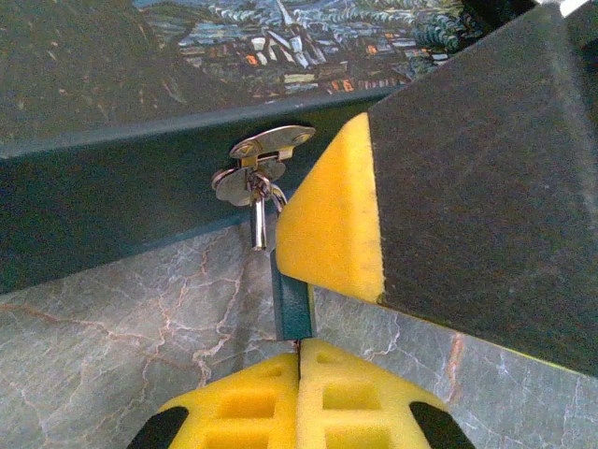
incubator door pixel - Not in this picture.
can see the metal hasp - Yes.
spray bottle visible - No.
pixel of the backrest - Not found.
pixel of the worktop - [121, 346]
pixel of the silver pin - [259, 224]
